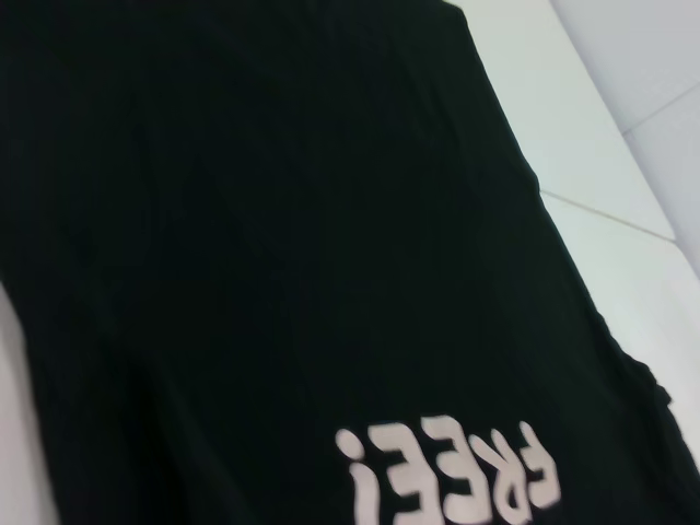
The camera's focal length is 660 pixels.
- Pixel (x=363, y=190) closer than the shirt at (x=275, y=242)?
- no
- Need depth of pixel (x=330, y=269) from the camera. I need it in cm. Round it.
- 36cm
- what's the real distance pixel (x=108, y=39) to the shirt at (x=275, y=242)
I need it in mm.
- 127mm
